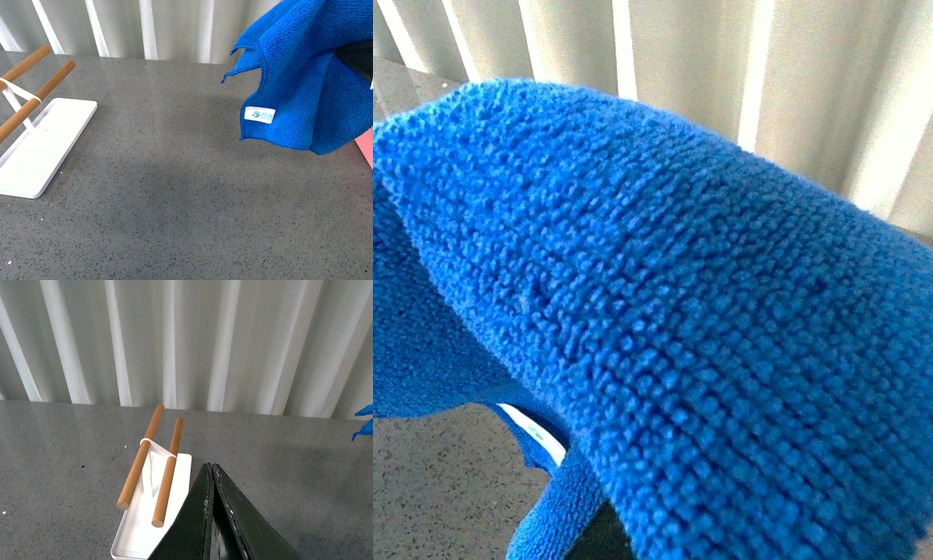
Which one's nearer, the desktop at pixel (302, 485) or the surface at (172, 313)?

the desktop at pixel (302, 485)

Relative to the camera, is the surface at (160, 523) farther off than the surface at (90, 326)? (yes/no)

no

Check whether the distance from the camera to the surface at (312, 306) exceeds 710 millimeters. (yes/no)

no

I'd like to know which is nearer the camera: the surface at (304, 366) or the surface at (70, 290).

the surface at (70, 290)

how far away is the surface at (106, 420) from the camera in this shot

about 673 millimeters

